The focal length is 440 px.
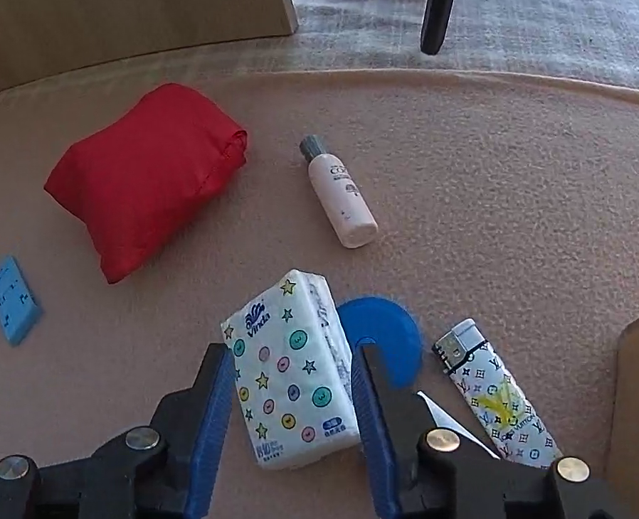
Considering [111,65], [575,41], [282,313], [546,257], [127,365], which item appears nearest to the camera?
[282,313]

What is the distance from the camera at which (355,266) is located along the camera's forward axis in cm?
22.3

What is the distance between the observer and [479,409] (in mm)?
172

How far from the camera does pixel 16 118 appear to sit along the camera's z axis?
1.306ft

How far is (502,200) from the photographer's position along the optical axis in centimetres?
21.7

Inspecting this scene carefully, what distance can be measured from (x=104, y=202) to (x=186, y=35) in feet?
0.664

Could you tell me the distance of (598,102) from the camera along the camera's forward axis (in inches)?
8.80

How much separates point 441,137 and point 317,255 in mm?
101

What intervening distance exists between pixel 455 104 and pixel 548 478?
231 millimetres

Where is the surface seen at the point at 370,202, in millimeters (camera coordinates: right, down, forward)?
(28, -30, 236)

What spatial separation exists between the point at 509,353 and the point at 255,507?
0.139 meters

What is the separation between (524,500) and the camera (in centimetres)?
6.5

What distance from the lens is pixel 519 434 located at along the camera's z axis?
0.161 m

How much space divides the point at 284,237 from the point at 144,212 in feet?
0.261

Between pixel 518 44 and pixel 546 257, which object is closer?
pixel 546 257

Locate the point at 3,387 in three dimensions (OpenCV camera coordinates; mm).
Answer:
(-226, 96, 247)

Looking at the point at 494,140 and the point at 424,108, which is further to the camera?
the point at 424,108

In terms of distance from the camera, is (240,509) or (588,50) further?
(588,50)

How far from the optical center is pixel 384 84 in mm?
269

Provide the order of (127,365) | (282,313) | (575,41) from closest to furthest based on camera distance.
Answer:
1. (282,313)
2. (127,365)
3. (575,41)

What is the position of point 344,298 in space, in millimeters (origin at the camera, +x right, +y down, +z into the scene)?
(12, 20, 217)

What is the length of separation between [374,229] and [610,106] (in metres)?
0.176

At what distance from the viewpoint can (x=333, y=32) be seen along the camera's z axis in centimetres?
30.8
